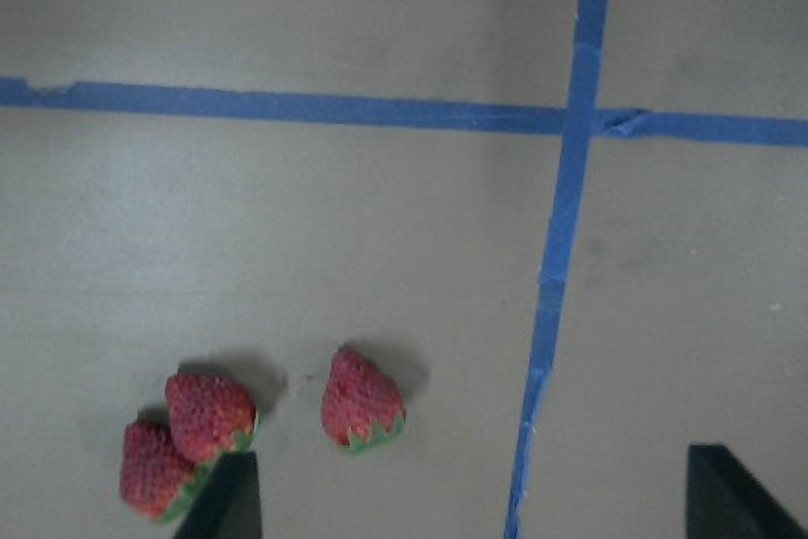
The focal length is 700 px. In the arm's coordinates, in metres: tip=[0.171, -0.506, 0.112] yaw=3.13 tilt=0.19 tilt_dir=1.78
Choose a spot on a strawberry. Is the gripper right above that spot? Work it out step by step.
Strawberry: at (363, 412)
Where the gripper would land: (436, 277)
Offset right in the image ≈ -0.029 m
Offset up in the image ≈ -0.042 m
Image right, in the arm's axes = (cos(yaw), sin(yaw)) = (cos(3.13), sin(3.13)) = (-1.000, 0.012)
Image up, in the arm's axes = (-sin(yaw), cos(yaw)) = (-0.012, -1.000)
Move = offset right × image right + offset up × image up = -0.029 × (-1.000, 0.012) + (-0.042) × (-0.012, -1.000) = (0.030, 0.042) m
Target = tip + move = (0.171, -0.506) + (0.030, 0.042) = (0.201, -0.464) m
Distance to move = √(0.030² + 0.042²) = 0.052 m
Lined up (within 0.02 m)? 0.052 ≥ 0.02, so no
